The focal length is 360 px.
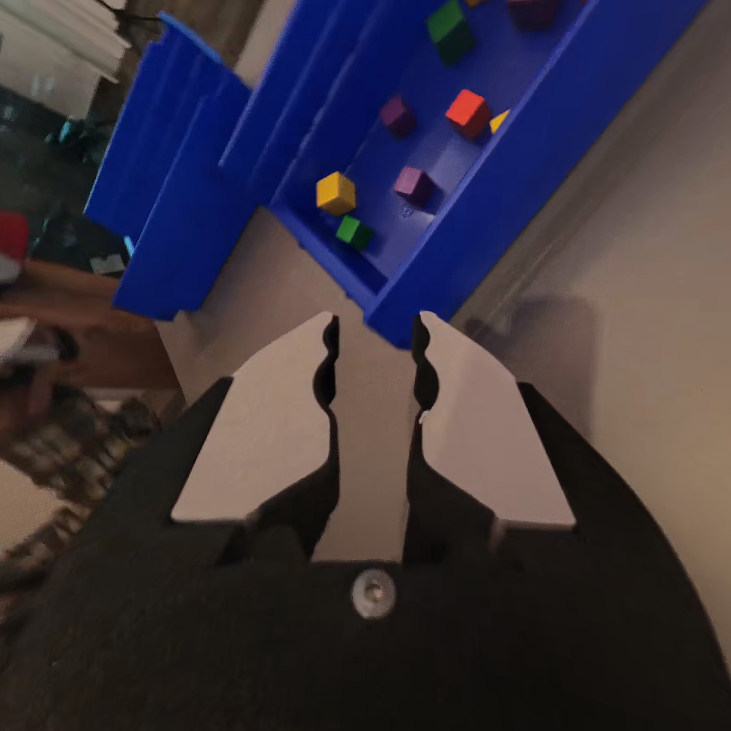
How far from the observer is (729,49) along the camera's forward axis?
0.567 ft

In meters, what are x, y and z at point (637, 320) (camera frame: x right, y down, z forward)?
(0.151, -0.026, 0.194)

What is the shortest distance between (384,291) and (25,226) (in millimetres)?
713

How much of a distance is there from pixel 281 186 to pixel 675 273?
29.8 centimetres

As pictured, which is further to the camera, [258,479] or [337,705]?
[258,479]

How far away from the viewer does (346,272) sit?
10.33 inches

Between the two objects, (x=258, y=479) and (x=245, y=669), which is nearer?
(x=245, y=669)

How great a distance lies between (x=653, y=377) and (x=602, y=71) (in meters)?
0.15

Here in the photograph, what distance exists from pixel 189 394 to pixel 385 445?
1.042 ft

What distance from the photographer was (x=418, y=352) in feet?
0.40

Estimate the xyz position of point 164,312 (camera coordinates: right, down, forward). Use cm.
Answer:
(-24.9, -6.9, 45.6)

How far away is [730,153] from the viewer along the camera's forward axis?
0.564ft

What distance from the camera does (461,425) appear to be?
8.1cm

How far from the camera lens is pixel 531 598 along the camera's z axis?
0.05 meters

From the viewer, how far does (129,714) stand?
0.04 m

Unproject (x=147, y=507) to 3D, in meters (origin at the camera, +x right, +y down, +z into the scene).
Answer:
(-0.038, 0.024, 0.066)

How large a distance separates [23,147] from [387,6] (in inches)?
117.72

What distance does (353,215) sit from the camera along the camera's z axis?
1.086ft

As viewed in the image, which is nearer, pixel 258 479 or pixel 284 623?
pixel 284 623

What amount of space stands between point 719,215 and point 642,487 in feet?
0.48

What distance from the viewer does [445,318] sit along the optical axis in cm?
25.1
